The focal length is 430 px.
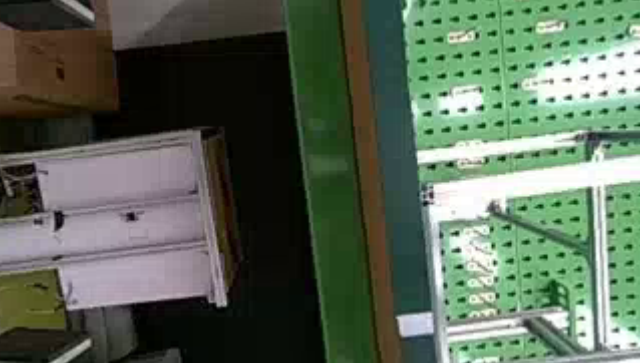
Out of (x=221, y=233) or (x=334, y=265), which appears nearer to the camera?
(x=334, y=265)

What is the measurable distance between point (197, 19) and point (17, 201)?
719mm

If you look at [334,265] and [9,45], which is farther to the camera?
[9,45]

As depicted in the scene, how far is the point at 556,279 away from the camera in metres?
1.299

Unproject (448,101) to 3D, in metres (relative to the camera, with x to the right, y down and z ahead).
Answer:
(0.357, -0.225, 1.232)

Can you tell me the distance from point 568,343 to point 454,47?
0.905 meters

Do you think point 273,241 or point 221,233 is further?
point 273,241

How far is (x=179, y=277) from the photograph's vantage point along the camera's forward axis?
0.877 meters

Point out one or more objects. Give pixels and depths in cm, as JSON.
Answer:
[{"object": "cardboard box", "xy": [23, 63], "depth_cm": 69.2}]

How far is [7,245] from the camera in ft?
2.740

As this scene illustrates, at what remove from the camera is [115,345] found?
1167mm

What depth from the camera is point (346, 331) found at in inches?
19.65

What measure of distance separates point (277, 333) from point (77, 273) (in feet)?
2.136

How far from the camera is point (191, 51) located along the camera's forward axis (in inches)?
48.43

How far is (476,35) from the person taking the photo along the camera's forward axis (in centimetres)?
121.7

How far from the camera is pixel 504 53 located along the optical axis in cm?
122.6

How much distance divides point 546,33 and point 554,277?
0.701m

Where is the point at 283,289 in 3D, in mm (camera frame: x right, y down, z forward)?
(-111, 326, 1302)
